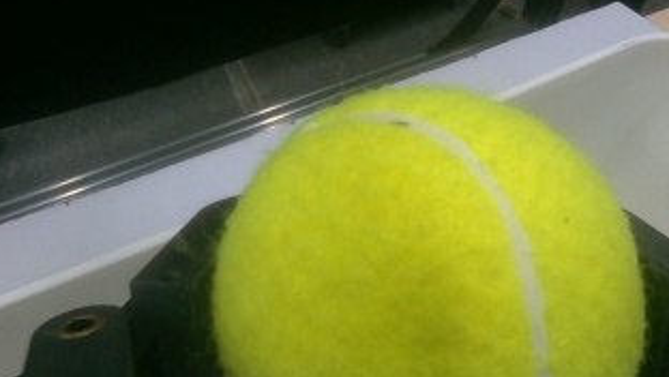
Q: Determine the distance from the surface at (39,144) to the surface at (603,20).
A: about 4.4 feet
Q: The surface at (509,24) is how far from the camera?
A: about 4.6 feet
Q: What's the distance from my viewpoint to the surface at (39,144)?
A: about 4.1 feet
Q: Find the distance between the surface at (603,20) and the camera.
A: about 1.0 feet
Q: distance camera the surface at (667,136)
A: about 0.5 feet
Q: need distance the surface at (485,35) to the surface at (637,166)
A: about 4.4 feet
